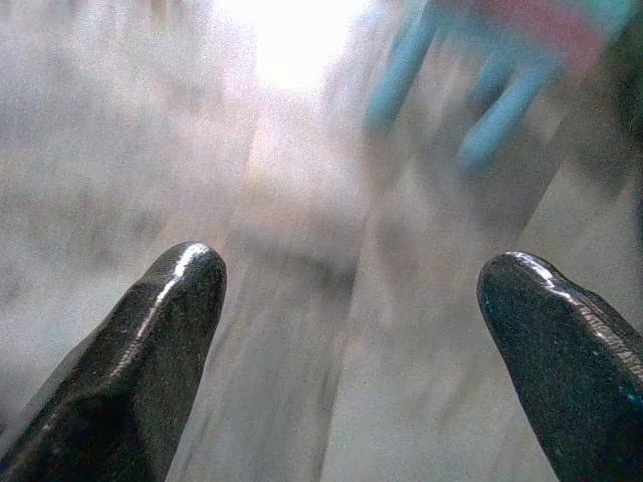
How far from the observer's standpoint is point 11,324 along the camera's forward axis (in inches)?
25.26

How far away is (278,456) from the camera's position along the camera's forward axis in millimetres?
650

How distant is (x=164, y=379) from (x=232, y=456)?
0.655 meters

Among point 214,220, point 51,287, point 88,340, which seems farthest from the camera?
point 214,220

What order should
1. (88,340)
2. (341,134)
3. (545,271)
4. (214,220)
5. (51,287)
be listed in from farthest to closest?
1. (341,134)
2. (214,220)
3. (51,287)
4. (545,271)
5. (88,340)

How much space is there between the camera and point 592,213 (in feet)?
3.429

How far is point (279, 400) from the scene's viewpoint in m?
0.685

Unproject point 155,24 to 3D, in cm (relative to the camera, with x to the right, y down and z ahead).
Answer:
(-41.6, -52.8, 98.8)

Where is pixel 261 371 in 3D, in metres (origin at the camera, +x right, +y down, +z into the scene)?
(-0.110, 0.219, 0.697)

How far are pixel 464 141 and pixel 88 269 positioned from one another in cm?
85.3

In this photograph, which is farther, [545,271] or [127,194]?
[127,194]

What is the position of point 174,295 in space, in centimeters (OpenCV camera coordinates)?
(-2.8, 1.0, 7.5)

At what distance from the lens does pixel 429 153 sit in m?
1.005

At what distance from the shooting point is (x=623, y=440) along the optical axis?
0.061m

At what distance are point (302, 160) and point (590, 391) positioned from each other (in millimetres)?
873

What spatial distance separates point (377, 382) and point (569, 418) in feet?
2.312

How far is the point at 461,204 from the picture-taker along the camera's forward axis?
3.144 feet

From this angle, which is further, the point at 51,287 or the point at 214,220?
the point at 214,220

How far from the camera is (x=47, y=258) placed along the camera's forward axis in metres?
0.695

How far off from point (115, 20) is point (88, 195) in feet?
1.603

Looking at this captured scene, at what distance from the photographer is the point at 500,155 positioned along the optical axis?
106.3cm

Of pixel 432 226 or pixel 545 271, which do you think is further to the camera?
pixel 432 226

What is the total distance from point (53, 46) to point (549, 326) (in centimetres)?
113.6
